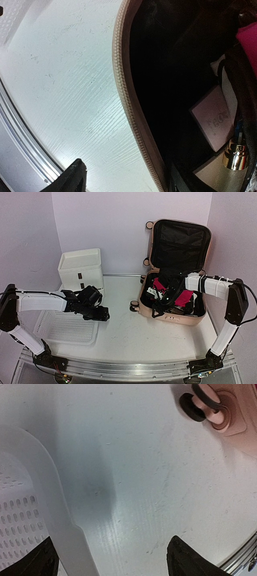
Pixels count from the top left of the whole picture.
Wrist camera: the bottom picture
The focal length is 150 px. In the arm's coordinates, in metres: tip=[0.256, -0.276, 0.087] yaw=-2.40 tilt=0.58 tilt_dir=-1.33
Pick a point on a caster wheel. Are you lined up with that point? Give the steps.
Caster wheel: at (201, 395)
Going straight down, the gripper lands at: (93, 517)
Error right in the image ≈ 0.132 m
Error up in the image ≈ 0.159 m
Image right, in the arm's axes = (cos(yaw), sin(yaw)) = (cos(-2.40), sin(-2.40)) = (-0.737, -0.675)
Image up, in the arm's axes = (-sin(yaw), cos(yaw)) = (0.675, -0.737)
Move = error right × image right + error up × image up = 0.132 × (-0.737, -0.675) + 0.159 × (0.675, -0.737) = (0.010, -0.206) m
New position = tip + move = (0.256, -0.276) + (0.010, -0.206) = (0.266, -0.482) m
Distance to move = √(0.010² + (-0.206)²) = 0.206 m
Lined up (within 0.02 m)? 0.206 ≥ 0.02, so no
